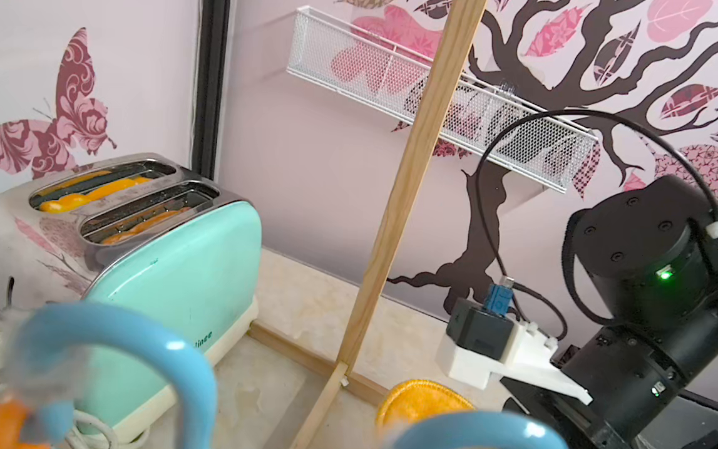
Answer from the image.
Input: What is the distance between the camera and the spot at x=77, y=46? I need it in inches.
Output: Roughly 18.7 in.
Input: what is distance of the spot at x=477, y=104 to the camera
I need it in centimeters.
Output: 64.9 cm or so.
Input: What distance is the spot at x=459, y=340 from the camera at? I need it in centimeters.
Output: The spot at x=459, y=340 sits about 26.2 cm away.
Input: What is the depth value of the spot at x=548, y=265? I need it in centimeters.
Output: 72.9 cm.
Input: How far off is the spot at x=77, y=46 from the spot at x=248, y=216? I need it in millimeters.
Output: Straight line: 256 mm.
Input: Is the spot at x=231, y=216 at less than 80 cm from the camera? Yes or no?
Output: yes
